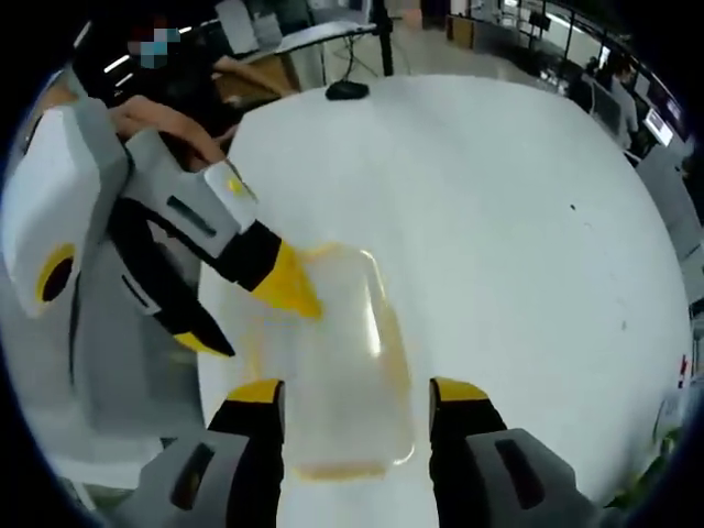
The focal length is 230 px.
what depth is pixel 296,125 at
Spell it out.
Thirty-nine centimetres.
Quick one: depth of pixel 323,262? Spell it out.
Twenty-six centimetres.
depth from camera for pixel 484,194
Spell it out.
Twenty-seven centimetres.
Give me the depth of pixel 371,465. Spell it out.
Seventeen centimetres.
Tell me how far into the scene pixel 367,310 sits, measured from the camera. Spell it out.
Twenty-four centimetres.
